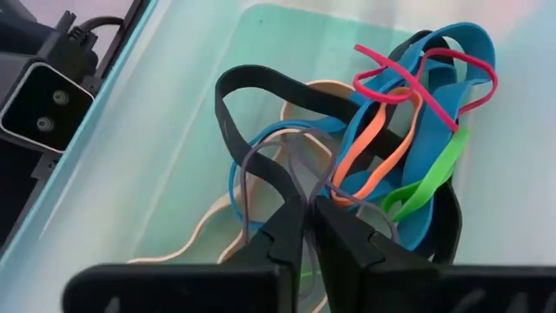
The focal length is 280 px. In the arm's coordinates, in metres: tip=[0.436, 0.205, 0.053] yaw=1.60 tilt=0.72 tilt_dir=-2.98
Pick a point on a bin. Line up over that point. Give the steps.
Bin: at (135, 185)
Where the gripper would land: (309, 224)
Error right in the picture ≈ -0.106 m
Error up in the picture ≈ 0.024 m
Picture right, in the arm's axes = (cos(yaw), sin(yaw)) = (cos(1.60), sin(1.60)) = (-0.029, 1.000)
Picture up, in the arm's axes = (-sin(yaw), cos(yaw)) = (-1.000, -0.029)
Move = error right * picture right + error up * picture up = -0.106 * (-0.029, 1.000) + 0.024 * (-1.000, -0.029) = (-0.021, -0.107) m
Target = tip + move = (0.436, 0.205) + (-0.021, -0.107) = (0.415, 0.098) m
Distance to move = sqrt((-0.021)^2 + (-0.107)^2) = 0.109 m
Already lined up (within 0.02 m)? 0.109 >= 0.02, so no
